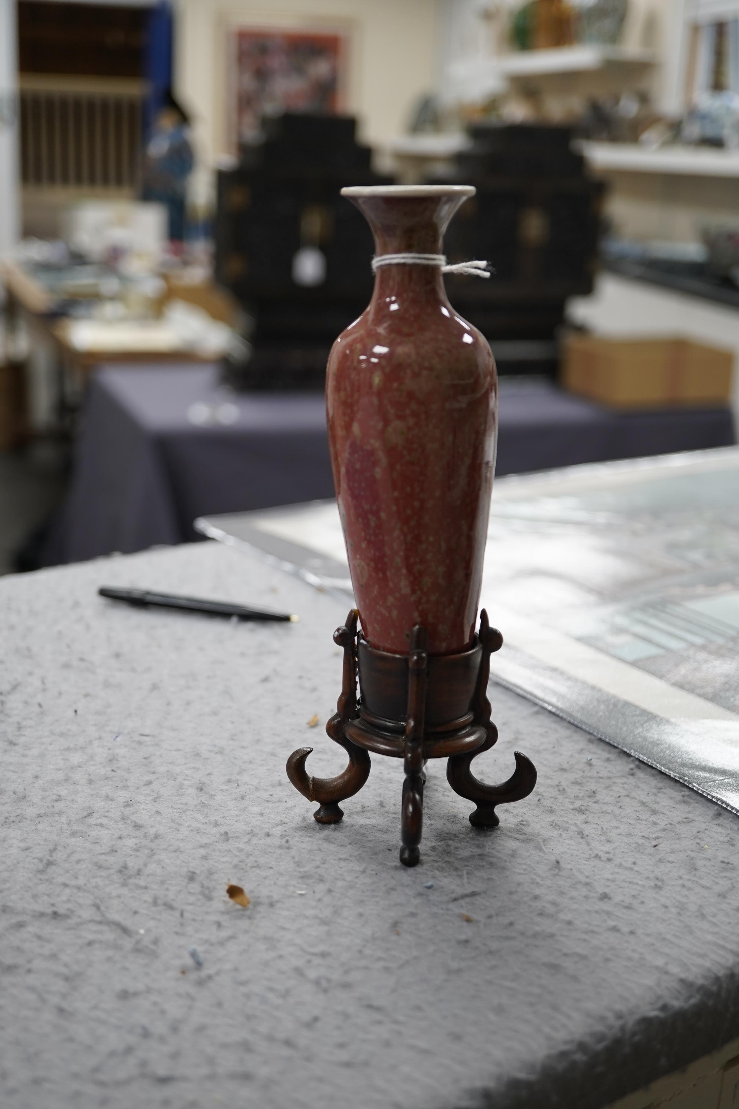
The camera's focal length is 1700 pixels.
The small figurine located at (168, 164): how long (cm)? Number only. 35.2
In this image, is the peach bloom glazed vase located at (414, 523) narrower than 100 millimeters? yes
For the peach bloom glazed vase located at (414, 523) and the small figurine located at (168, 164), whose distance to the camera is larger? small figurine
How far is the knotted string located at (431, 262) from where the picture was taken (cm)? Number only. 73.8
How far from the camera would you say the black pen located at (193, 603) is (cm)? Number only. 102.0
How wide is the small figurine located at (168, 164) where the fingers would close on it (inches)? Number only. 4.6
